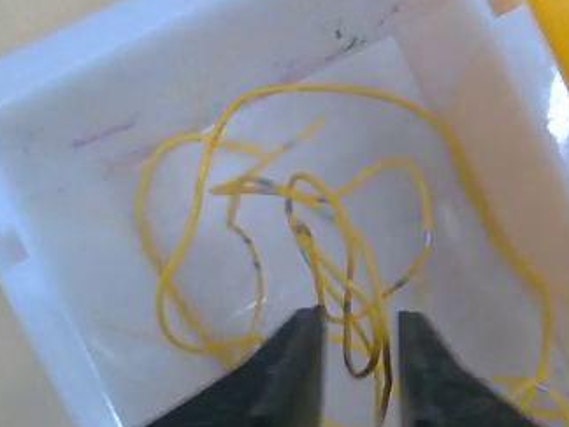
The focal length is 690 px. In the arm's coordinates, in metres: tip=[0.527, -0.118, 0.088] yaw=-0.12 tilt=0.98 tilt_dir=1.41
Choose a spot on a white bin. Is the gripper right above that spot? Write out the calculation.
White bin: at (11, 97)
Spot straight below the gripper: (358, 318)
Gap right in the image ≈ -0.068 m
Gap up in the image ≈ 0.045 m
Image right, in the arm's axes = (cos(yaw), sin(yaw)) = (cos(-0.12), sin(-0.12)) = (0.993, -0.120)
Image up, in the arm's axes = (-sin(yaw), cos(yaw)) = (0.120, 0.993)
Move = gap right × image right + gap up × image up = -0.068 × (0.993, -0.120) + 0.045 × (0.120, 0.993) = (-0.062, 0.053) m
New position = tip + move = (0.527, -0.118) + (-0.062, 0.053) = (0.465, -0.065) m
Distance to move = √((-0.062)² + 0.053²) = 0.082 m
Lined up (within 0.02 m)? 0.082 ≥ 0.02, so no
